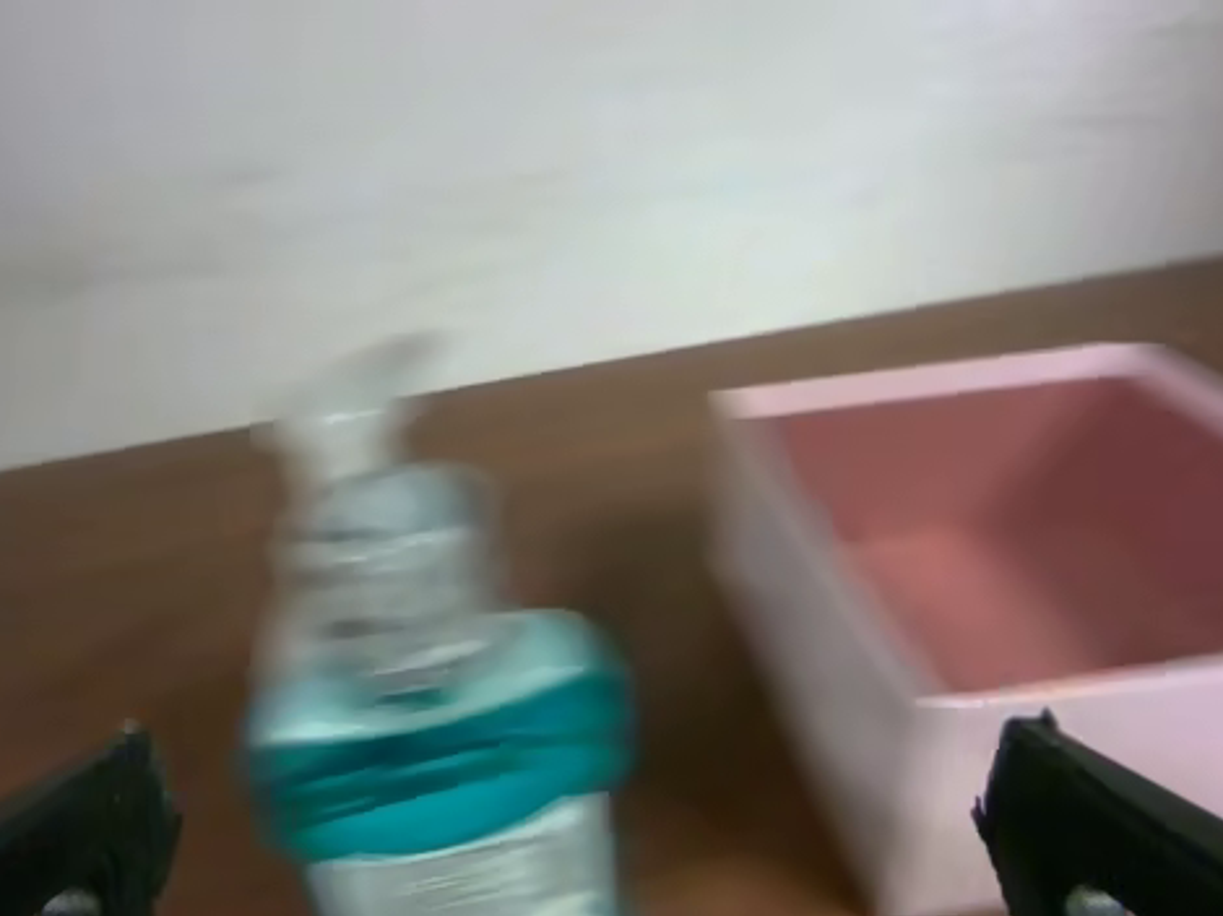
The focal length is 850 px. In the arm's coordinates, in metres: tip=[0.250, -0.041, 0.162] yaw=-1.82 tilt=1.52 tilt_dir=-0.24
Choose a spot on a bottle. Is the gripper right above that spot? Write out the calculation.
Bottle: at (441, 701)
Where the gripper would land: below the image
Offset right in the image ≈ -0.030 m
Offset up in the image ≈ 0.051 m
Image right, in the arm's axes = (cos(yaw), sin(yaw)) = (cos(-1.82), sin(-1.82)) = (-0.247, -0.969)
Image up, in the arm's axes = (-sin(yaw), cos(yaw)) = (0.969, -0.247)
Move = offset right × image right + offset up × image up = -0.030 × (-0.247, -0.969) + 0.051 × (0.969, -0.247) = (0.057, 0.016) m
Target = tip + move = (0.250, -0.041) + (0.057, 0.016) = (0.307, -0.025) m
Distance to move = √(0.057² + 0.016²) = 0.059 m
Lined up (within 0.02 m)? 0.059 ≥ 0.02, so no
